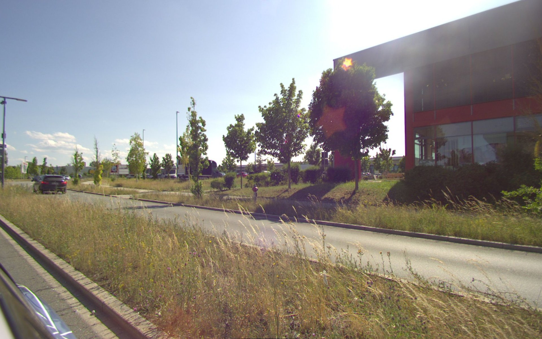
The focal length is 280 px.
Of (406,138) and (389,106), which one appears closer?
(389,106)

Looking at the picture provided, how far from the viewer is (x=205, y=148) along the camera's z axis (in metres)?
16.5

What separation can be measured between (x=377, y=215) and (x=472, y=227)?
240 cm

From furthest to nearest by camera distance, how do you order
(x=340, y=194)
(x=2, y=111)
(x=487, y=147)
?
(x=2, y=111), (x=487, y=147), (x=340, y=194)

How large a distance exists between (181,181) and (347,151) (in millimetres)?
30276

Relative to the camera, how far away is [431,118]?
21068 mm

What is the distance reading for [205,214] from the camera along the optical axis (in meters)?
11.9

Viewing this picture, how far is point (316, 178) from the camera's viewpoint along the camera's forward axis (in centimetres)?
2526

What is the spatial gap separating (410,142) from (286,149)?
10.1 metres

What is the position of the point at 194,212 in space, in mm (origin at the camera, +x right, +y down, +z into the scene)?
(-3131, 1869, 12250)

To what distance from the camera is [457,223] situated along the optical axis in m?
7.61

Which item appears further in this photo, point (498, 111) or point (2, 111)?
point (2, 111)

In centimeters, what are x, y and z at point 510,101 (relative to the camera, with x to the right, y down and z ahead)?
(1559, -416, 1804)

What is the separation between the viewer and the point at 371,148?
16463mm

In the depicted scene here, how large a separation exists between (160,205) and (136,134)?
28.0 metres

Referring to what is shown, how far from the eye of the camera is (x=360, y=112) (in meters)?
15.5

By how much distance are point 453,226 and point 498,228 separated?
1.00m

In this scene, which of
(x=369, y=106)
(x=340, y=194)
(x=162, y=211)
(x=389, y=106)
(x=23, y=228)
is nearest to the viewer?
(x=23, y=228)

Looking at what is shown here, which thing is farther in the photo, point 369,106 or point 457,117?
point 457,117

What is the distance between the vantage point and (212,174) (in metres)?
44.4

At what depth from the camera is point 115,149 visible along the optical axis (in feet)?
162

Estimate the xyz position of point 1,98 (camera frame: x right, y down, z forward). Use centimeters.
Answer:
(-1946, -500, 2066)

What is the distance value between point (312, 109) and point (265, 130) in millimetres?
3807
